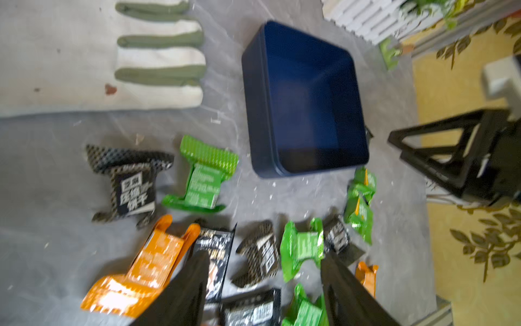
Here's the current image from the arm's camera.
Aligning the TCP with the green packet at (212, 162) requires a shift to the left.
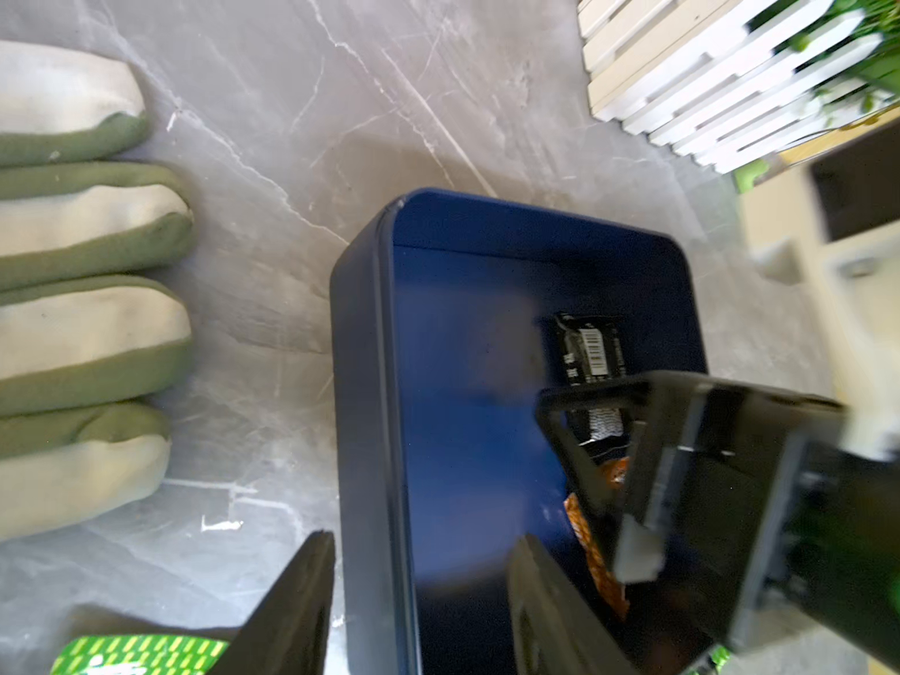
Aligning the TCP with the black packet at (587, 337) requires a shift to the right.
